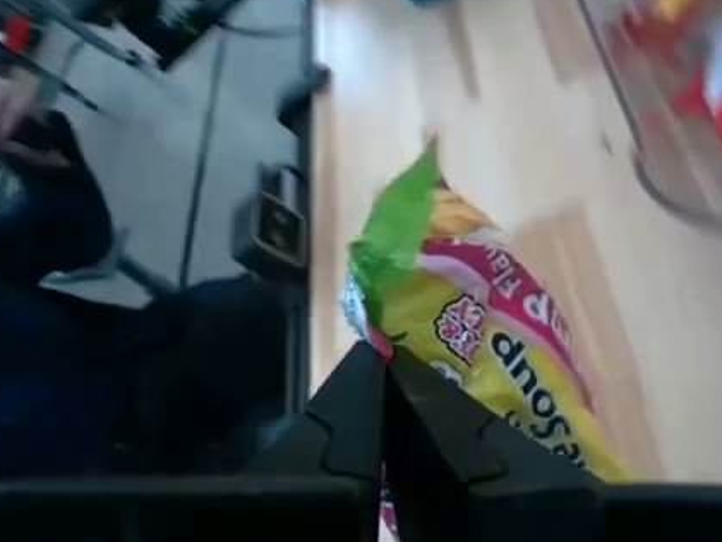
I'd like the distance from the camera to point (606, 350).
Point (606, 350) sits about 23.9 centimetres away.
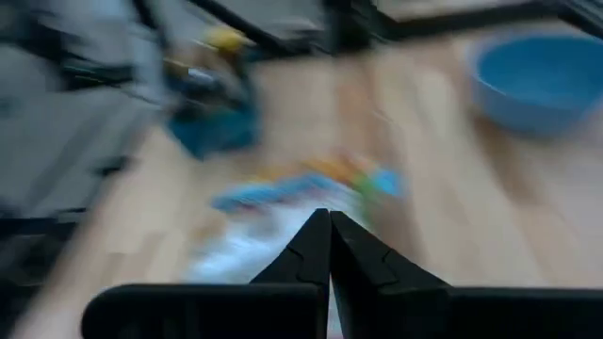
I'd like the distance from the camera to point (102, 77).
Point (102, 77) sits about 64.3 centimetres away.
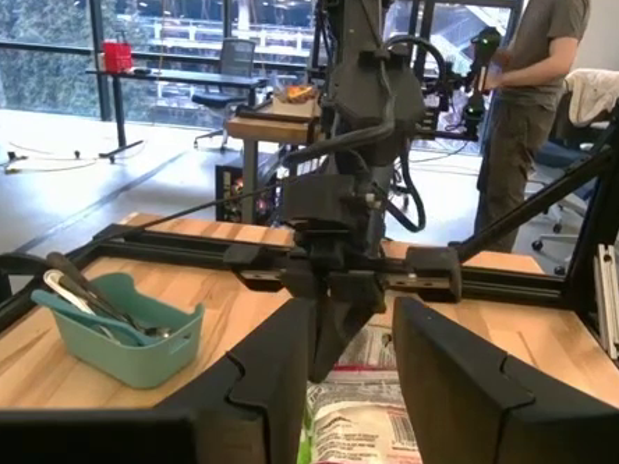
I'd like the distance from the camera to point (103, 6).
Point (103, 6) sits about 440.9 centimetres away.
